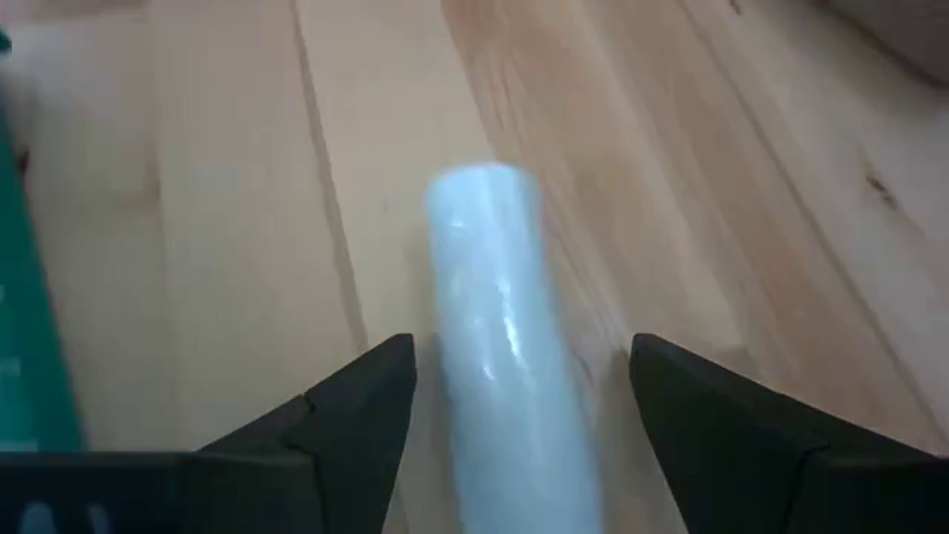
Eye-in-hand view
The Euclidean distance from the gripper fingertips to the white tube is 1.6 cm.
